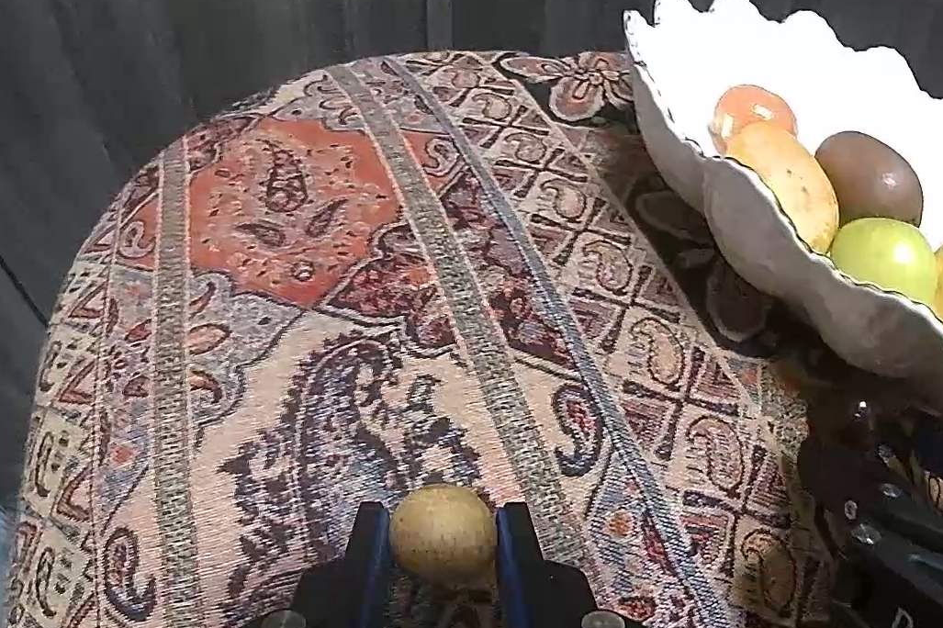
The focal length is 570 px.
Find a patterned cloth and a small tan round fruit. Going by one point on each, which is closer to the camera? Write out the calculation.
Patterned cloth: pixel (389, 276), depth: about 19.9 cm
Small tan round fruit: pixel (440, 532), depth: about 11.0 cm
Depths: 11.0 < 19.9
Answer: small tan round fruit
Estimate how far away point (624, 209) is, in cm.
22.6
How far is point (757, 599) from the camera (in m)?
0.14
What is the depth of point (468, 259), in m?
0.21
